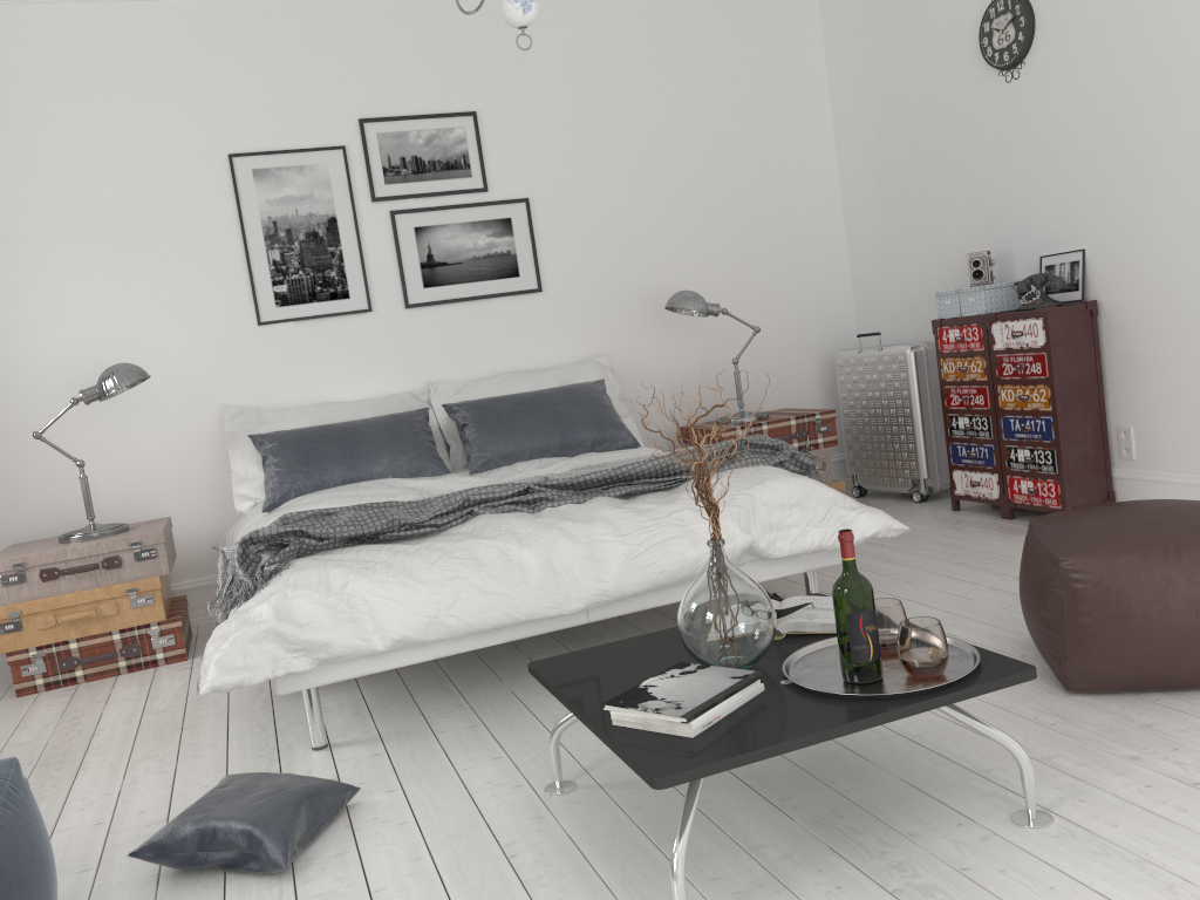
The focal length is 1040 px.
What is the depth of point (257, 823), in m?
2.396
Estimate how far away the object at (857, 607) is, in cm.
206.7
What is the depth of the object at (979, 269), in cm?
480.7
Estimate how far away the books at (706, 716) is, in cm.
205.5
